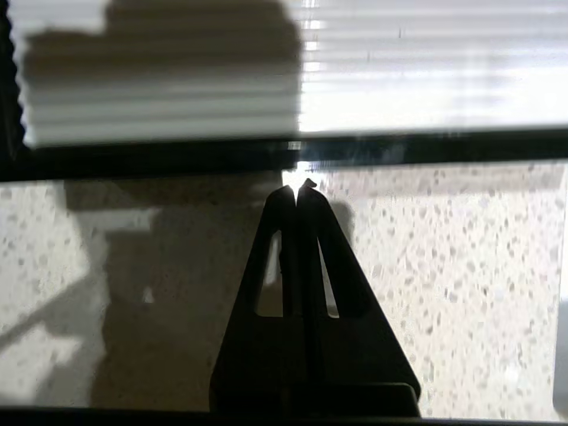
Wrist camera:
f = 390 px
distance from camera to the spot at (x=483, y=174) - 18cm
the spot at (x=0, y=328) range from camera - 17cm
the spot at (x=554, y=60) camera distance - 11cm
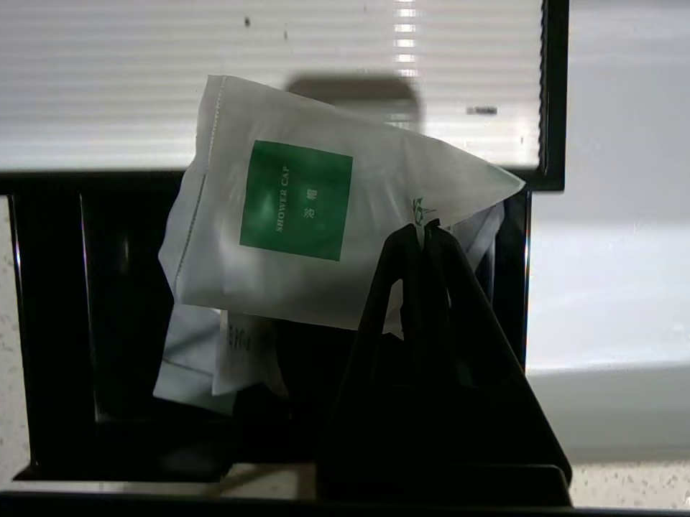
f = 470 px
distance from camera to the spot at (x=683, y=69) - 35cm
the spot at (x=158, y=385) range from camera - 23cm
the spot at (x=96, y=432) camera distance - 23cm
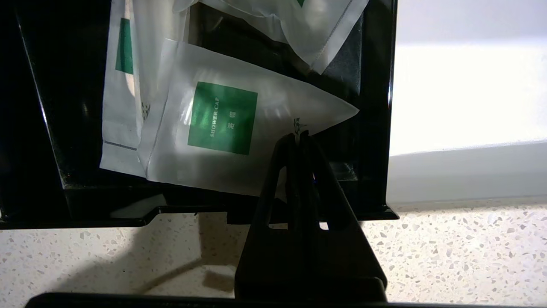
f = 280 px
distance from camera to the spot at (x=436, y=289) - 21cm
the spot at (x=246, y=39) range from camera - 15cm
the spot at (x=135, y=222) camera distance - 14cm
